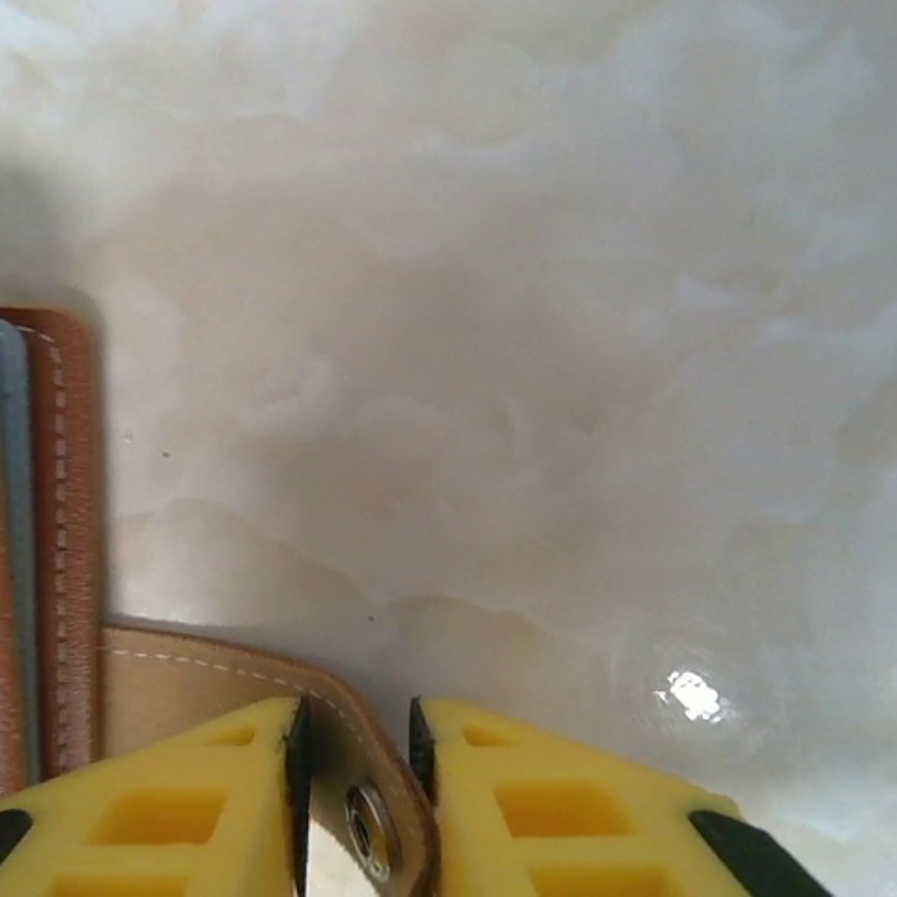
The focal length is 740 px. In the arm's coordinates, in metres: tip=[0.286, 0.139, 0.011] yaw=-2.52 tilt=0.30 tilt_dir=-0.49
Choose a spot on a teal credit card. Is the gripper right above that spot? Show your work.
Teal credit card: pixel (8, 346)
Going straight down, the gripper lands at: (364, 734)
Error right in the image ≈ -0.040 m
Error up in the image ≈ 0.049 m
Image right, in the arm's axes = (cos(yaw), sin(yaw)) = (cos(-2.52), sin(-2.52)) = (-0.813, -0.582)
Image up, in the arm's axes = (-sin(yaw), cos(yaw)) = (0.582, -0.813)
Move = error right × image right + error up × image up = -0.040 × (-0.813, -0.582) + 0.049 × (0.582, -0.813) = (0.061, -0.017) m
Target = tip + move = (0.286, 0.139) + (0.061, -0.017) = (0.347, 0.122) m
Length of the move = √(0.061² + (-0.017)²) = 0.063 m
Lined up (within 0.02 m)? 0.063 ≥ 0.02, so no
